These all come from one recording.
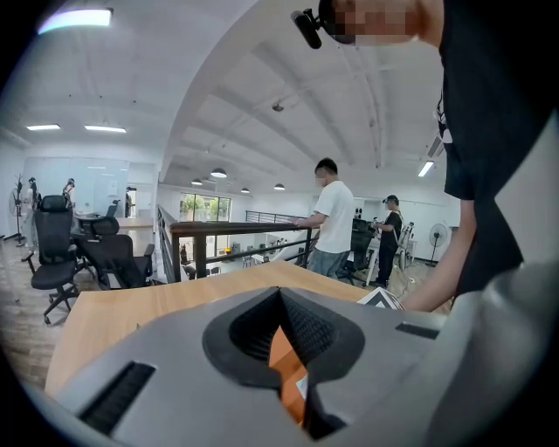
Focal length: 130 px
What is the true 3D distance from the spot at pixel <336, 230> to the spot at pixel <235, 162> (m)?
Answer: 5.94 m.
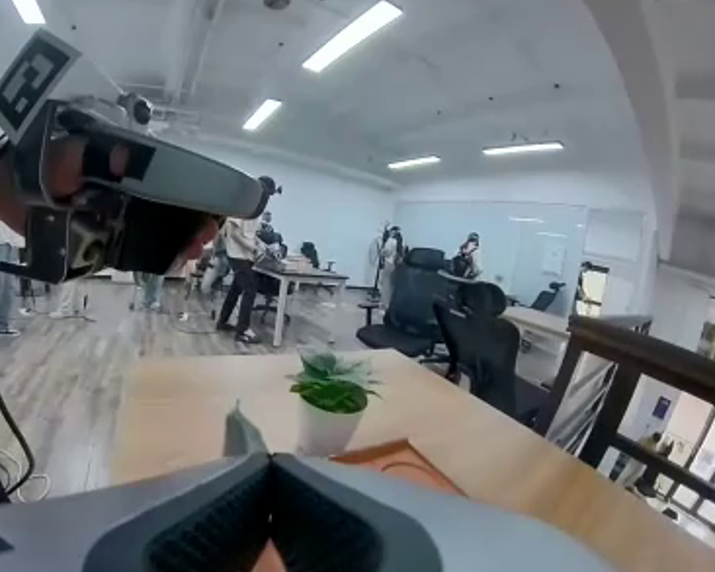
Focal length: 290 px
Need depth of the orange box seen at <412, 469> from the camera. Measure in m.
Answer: 0.34 m.
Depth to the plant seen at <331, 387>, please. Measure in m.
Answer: 0.41 m.
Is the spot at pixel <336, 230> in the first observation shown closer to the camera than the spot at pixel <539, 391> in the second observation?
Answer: Yes.
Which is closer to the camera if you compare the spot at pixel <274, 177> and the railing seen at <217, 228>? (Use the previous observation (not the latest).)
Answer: The railing seen at <217, 228>.
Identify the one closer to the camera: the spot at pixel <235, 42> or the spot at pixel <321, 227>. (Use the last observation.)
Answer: The spot at pixel <235, 42>.
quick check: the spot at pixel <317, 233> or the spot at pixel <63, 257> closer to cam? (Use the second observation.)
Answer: The spot at pixel <63, 257>.
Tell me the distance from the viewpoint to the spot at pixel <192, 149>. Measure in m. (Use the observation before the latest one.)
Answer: 4.28 m.
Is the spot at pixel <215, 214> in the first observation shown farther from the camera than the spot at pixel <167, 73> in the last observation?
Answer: Yes.
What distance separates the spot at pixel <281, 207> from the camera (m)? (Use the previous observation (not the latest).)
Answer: 6.87 m.
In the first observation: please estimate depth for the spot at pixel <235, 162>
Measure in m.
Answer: 5.69 m.
